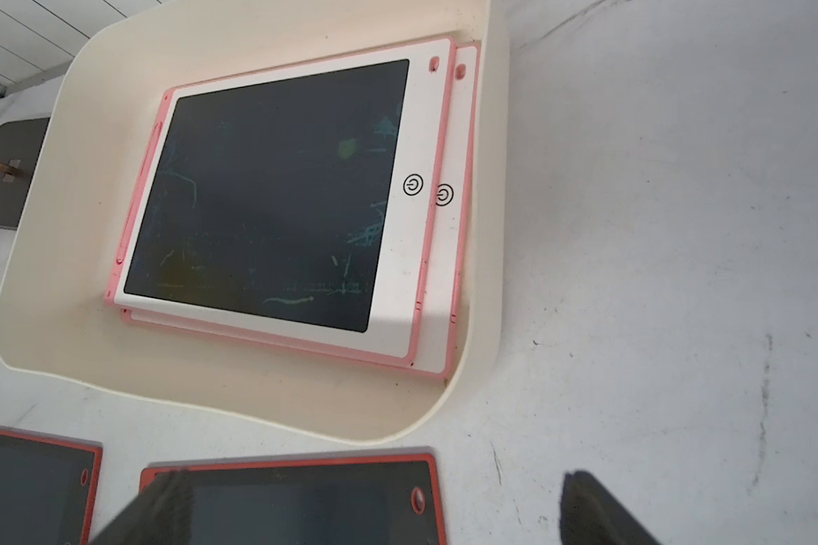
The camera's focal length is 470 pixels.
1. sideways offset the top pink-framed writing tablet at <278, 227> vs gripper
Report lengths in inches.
2.6 to the left
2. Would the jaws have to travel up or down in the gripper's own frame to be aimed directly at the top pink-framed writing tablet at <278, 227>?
down
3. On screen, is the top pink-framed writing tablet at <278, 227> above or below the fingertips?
above
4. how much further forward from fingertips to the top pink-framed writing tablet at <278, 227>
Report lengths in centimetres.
22.2
